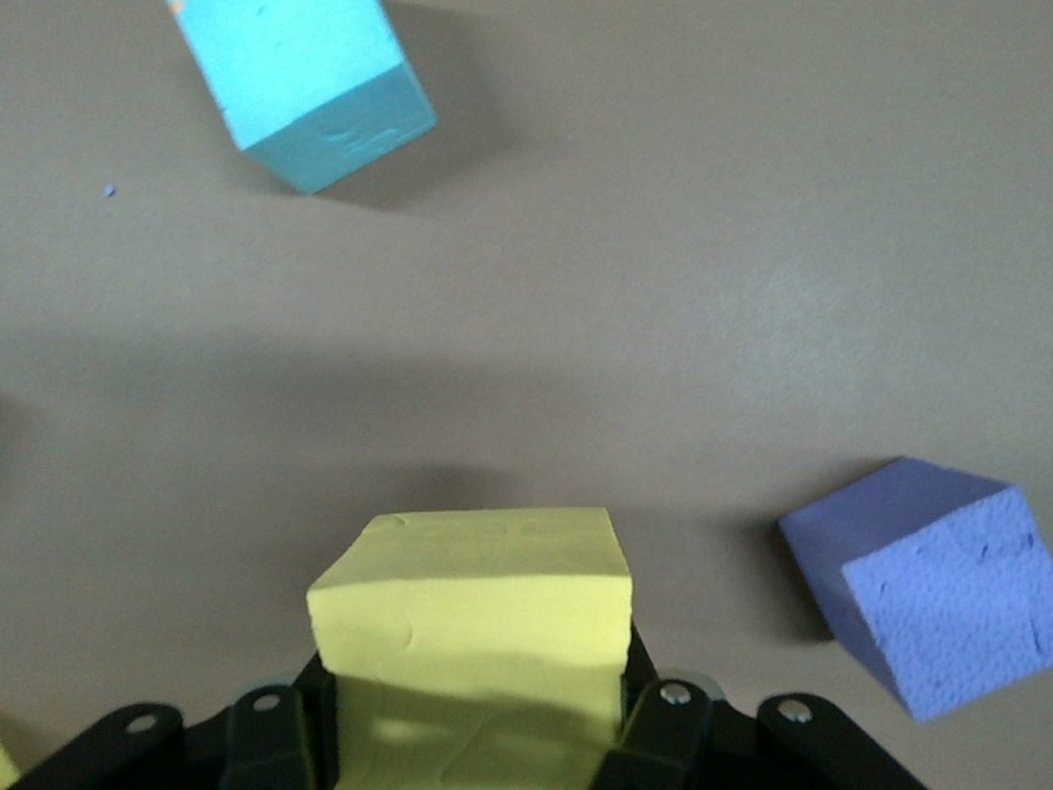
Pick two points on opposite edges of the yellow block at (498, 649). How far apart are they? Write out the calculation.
Actual size ≈ 5.9 cm
Edges: (320, 649), (626, 649)
Apparent size = 626 - 320 = 306 px
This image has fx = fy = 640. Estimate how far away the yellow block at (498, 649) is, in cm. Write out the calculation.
Depth = focal length · actual size / apparent size = 640 · 5.9 / 306 = 12.3 cm
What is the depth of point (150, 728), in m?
0.103
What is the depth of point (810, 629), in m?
0.267
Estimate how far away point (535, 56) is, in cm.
25.8
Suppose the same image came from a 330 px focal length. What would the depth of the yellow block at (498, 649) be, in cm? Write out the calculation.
Depth = focal length · actual size / apparent size = 330 · 5.9 / 306 = 6.4 cm
